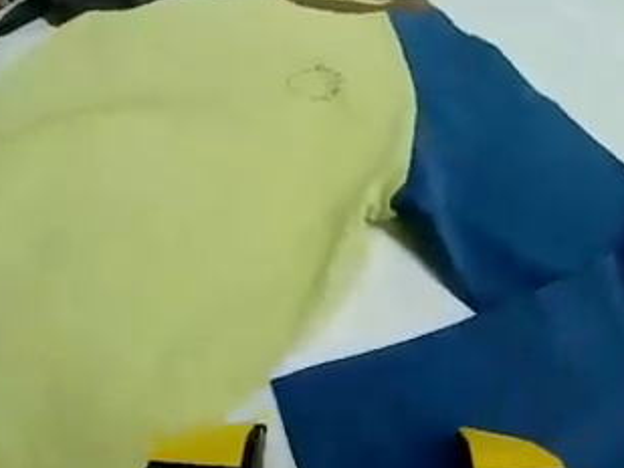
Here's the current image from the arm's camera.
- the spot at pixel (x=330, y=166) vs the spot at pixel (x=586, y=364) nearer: the spot at pixel (x=586, y=364)
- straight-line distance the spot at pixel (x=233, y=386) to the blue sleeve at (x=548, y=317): 11.2 centimeters
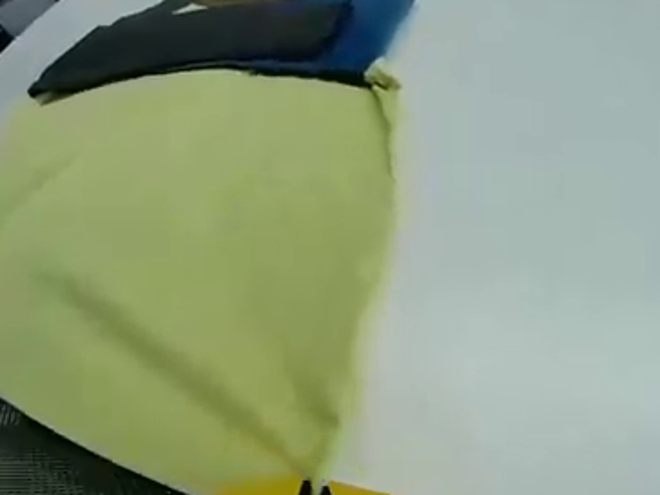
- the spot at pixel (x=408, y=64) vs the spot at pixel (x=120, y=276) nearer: the spot at pixel (x=120, y=276)
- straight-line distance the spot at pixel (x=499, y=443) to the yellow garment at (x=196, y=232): 16.1 centimeters
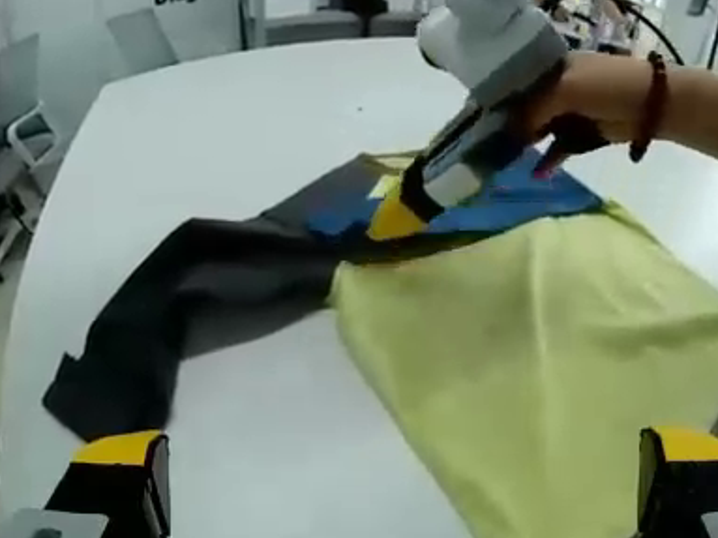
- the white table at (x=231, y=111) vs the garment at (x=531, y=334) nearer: the garment
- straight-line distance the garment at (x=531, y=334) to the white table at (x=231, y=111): 55.0 centimeters
